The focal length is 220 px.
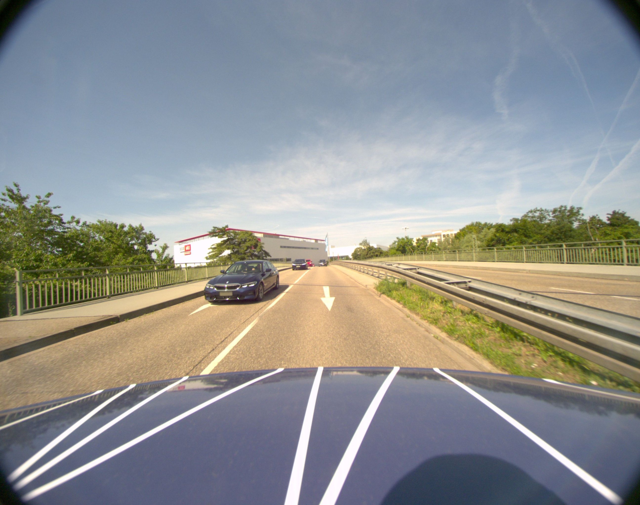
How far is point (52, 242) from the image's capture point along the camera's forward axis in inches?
546

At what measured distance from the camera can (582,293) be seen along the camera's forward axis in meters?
7.54

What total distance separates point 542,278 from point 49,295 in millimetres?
20485

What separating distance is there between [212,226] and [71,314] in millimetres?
38561

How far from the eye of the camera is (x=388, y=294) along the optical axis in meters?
7.14

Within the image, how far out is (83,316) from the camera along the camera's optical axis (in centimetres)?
628

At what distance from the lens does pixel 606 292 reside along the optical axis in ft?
24.8

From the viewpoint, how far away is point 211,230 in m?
43.7

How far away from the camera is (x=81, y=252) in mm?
15041

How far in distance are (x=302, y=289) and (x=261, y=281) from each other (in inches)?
129

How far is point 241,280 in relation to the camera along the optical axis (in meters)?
7.66

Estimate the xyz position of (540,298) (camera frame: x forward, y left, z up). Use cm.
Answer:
(688, -671, -135)

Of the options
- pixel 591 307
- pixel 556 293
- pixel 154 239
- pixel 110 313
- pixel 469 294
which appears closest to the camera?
pixel 469 294

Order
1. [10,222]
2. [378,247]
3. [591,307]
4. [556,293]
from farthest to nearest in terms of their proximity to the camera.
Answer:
[378,247], [10,222], [556,293], [591,307]

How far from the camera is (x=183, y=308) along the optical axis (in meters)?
7.79

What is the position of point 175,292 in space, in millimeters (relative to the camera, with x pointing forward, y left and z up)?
(10336, 6691, -1733)

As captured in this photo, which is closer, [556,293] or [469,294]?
[469,294]

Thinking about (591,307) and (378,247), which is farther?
(378,247)

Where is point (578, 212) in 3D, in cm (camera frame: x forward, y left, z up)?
(4438, -5078, 841)

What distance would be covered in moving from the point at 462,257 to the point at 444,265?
3296 mm

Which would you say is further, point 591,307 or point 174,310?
point 174,310

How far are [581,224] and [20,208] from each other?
90519 mm

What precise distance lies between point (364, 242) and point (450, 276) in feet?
194
